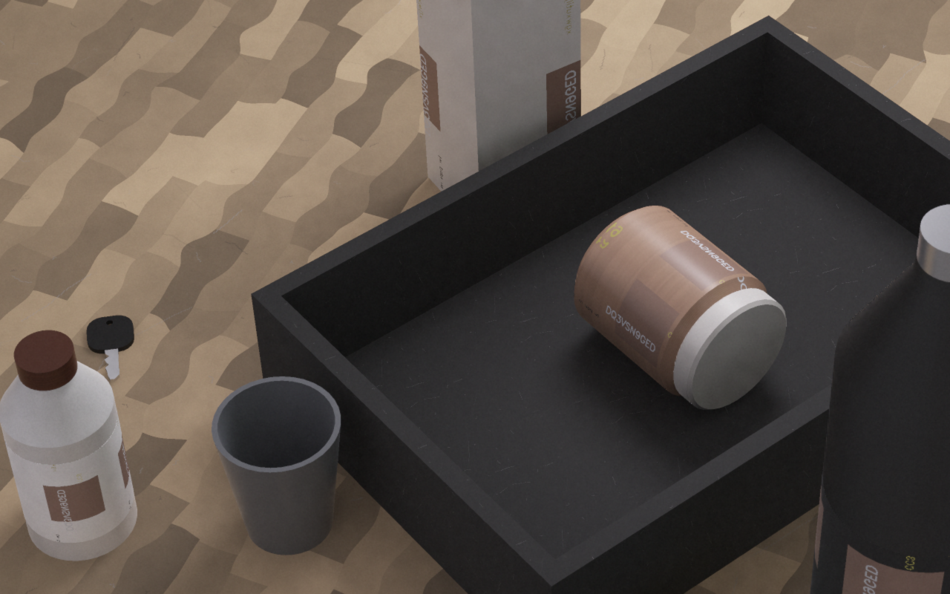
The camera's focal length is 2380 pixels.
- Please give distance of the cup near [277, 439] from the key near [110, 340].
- 16 cm.
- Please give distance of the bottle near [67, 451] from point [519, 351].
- 28 cm.
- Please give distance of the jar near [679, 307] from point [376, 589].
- 22 cm.
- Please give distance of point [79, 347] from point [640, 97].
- 36 cm.
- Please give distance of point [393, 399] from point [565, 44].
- 23 cm.
